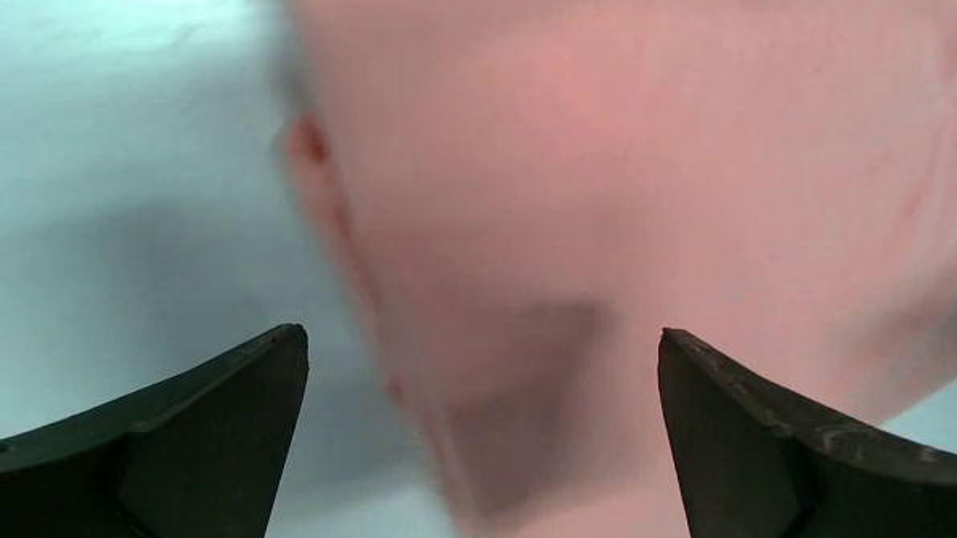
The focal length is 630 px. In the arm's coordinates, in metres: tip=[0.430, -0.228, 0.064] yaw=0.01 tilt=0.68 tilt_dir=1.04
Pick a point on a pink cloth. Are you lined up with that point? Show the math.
Pink cloth: at (622, 111)
Spot straight below the gripper: (449, 308)
Gap right in the picture ≈ 0.049 m
Gap up in the picture ≈ 0.051 m
Picture right, in the arm's axes = (cos(yaw), sin(yaw)) = (cos(0.01), sin(0.01)) = (1.000, 0.010)
Picture up, in the arm's axes = (-sin(yaw), cos(yaw)) = (-0.010, 1.000)
Move = gap right × picture right + gap up × picture up = 0.049 × (1.000, 0.010) + 0.051 × (-0.010, 1.000) = (0.048, 0.051) m
Target = tip + move = (0.430, -0.228) + (0.048, 0.051) = (0.478, -0.177) m
Distance to move = √(0.048² + 0.051²) = 0.070 m
Lined up (within 0.02 m)? 0.070 ≥ 0.02, so no
